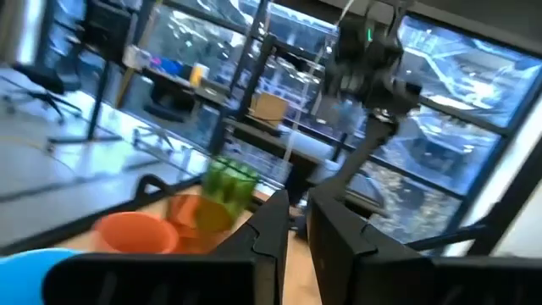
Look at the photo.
1. How much more distant from the viewpoint is the spot at (179, 165) than the spot at (400, 99)?
(a) 276.3 centimeters
(b) 1868.6 centimeters
(c) 522.5 centimeters
(d) 988.1 centimeters
a
2. The spot at (373, 50) and the spot at (238, 235): which of them is farther from the lens?
(a) the spot at (373, 50)
(b) the spot at (238, 235)
a
3. The spot at (390, 69) nearer to the lens than the spot at (75, 113)?
(a) No
(b) Yes
b
